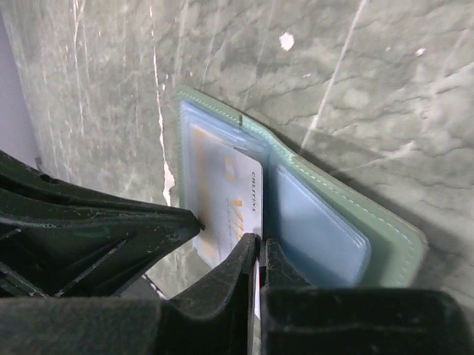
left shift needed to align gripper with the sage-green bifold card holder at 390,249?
No

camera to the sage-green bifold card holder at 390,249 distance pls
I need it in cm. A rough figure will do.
Close to 12cm.

